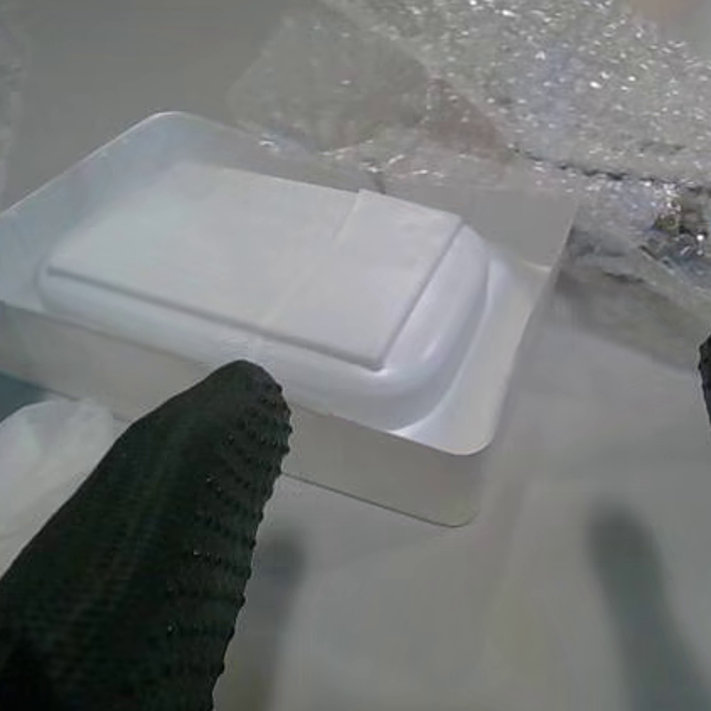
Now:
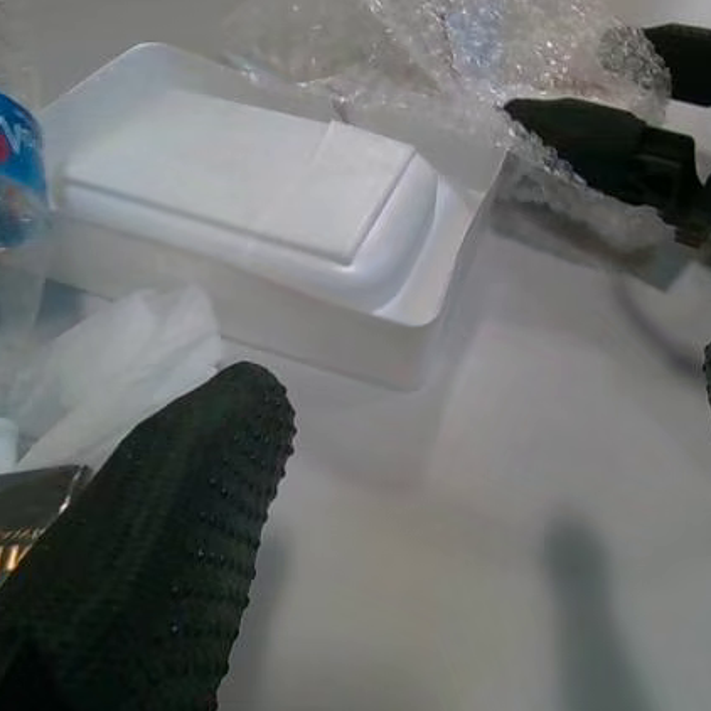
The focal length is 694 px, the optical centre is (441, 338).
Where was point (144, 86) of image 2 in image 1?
[148, 160]
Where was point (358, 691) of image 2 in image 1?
out of view
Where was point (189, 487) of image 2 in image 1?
on the gripper
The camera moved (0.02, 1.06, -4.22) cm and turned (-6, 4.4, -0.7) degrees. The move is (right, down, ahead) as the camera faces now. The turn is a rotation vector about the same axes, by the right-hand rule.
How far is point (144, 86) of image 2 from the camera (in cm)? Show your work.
Same point in image 1: (148, 160)
Lens distortion: small
With the camera's turn undone = (148, 160) rotated by (6, -4.4, 0.7) degrees = (74, 67)
Parallax in x = 74 - 144 = -70 px
Pixels from centre = 74 - 441 = -367 px
Depth = (focal length * move right - pixels from centre * move ahead) / parallax = (694 * 0.02 - (-367) * (-4.22)) / (-70) = (13.88 - 1548.74) / (-70) = -1534.86 / (-70) = 21.9 cm
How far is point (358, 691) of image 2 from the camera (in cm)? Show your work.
Same point in image 1: out of view, so can't triangulate
Depth: about 14.4 cm
